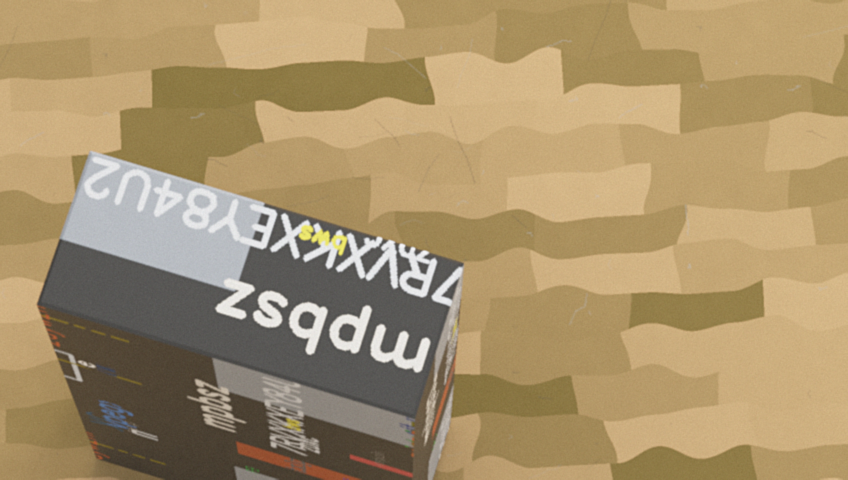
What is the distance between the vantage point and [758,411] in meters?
0.947

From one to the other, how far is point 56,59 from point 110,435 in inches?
4.89

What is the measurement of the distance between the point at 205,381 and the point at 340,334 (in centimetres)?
4.2

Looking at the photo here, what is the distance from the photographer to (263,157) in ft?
3.164

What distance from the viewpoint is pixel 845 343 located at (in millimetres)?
952

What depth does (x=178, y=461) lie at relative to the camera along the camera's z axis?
0.908 metres

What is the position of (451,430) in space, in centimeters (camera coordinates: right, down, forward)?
(0.7, 5.2, 94.5)

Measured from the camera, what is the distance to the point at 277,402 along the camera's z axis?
79.9 centimetres

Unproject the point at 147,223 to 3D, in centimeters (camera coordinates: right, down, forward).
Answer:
(-6.2, -0.4, 78.2)

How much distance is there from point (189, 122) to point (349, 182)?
0.048m

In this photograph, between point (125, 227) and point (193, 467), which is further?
point (193, 467)

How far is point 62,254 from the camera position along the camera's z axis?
78.0cm

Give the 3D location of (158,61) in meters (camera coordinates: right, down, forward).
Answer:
(-0.074, -0.050, 0.971)

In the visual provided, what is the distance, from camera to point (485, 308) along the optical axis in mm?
954

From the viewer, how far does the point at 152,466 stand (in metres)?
0.926

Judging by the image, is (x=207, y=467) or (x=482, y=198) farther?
(x=482, y=198)

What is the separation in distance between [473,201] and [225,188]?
2.69 inches

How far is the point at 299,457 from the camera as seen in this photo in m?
0.853

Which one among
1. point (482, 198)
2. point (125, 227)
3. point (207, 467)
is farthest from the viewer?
point (482, 198)

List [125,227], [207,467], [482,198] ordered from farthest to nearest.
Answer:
[482,198] → [207,467] → [125,227]

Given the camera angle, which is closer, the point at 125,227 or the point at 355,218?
the point at 125,227

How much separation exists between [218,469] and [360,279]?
0.137 meters

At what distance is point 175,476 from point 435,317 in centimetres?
17.3
